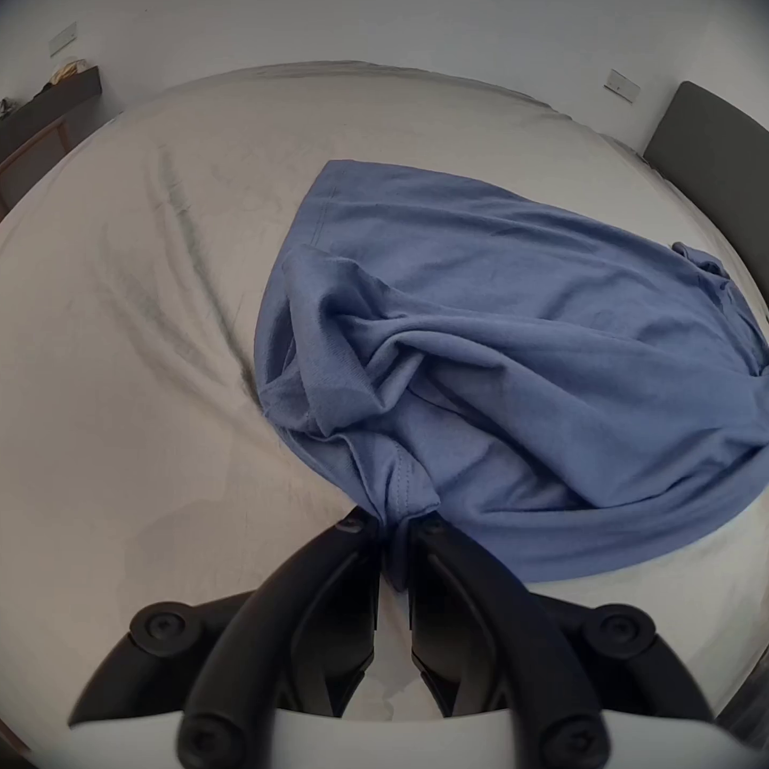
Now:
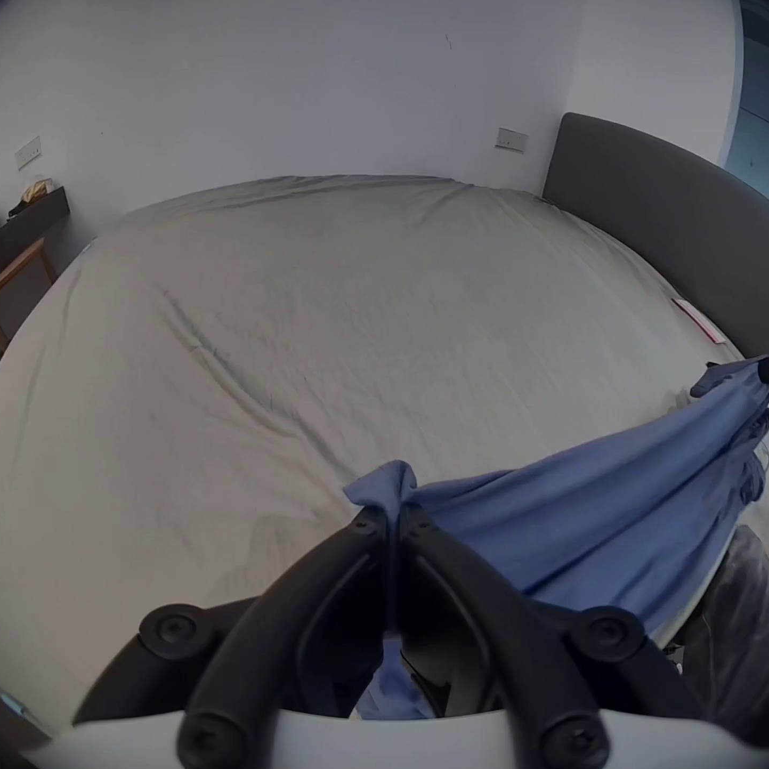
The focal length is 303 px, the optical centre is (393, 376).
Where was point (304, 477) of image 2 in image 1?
[256, 472]
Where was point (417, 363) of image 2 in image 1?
[523, 280]
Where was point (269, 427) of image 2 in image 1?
[218, 343]
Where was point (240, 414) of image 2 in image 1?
[178, 310]
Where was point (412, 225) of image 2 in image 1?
[508, 124]
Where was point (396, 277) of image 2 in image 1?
[491, 162]
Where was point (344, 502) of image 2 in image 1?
hidden
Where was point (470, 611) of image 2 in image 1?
on the gripper
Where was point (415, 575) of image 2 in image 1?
on the gripper
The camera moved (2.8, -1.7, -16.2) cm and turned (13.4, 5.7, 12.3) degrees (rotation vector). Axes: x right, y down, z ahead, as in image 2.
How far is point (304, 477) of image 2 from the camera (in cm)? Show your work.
Same point in image 1: (256, 472)
Lens distortion: too large to triangulate
Estimated depth ≈ 25.0 cm
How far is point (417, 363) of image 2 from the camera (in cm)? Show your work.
Same point in image 1: (523, 280)
Lens distortion: too large to triangulate
Estimated depth ≈ 36.2 cm
